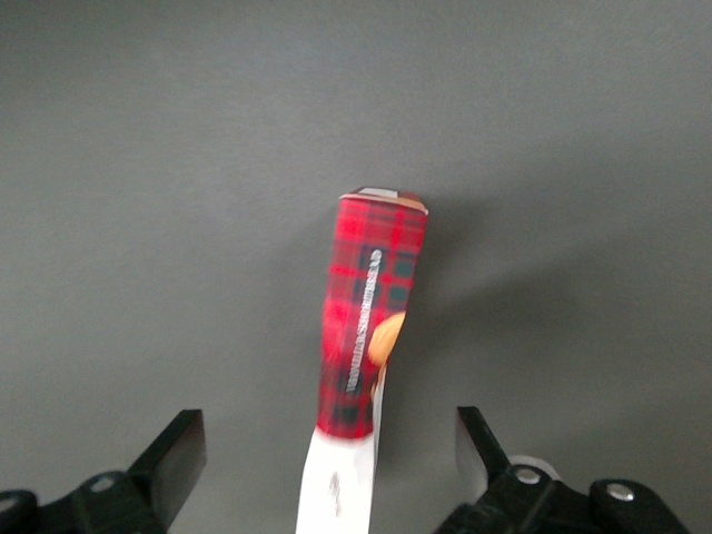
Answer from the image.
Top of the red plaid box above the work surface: 4.1 in.
